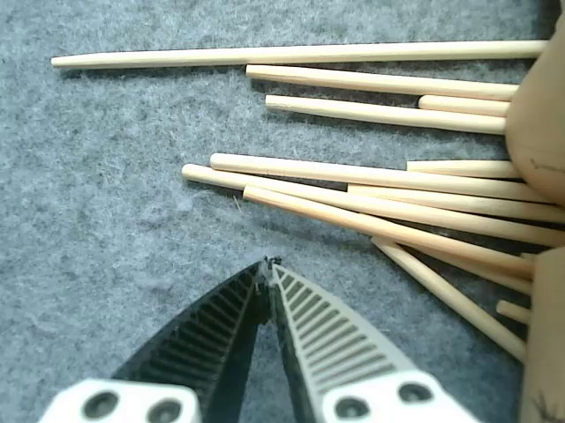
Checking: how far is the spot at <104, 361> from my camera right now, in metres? Close to 0.141 metres.
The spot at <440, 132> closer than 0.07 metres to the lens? No.
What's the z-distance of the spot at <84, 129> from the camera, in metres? The depth is 0.151 metres.
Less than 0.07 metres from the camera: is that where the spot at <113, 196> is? No.
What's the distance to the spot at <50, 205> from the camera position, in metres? Roughly 0.149 metres from the viewpoint.
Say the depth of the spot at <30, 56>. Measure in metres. It's about 0.157 metres away.
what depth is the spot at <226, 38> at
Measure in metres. It's roughly 0.148 metres from the lens.
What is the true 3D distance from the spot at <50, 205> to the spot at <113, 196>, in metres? Best guess: 0.025 metres.
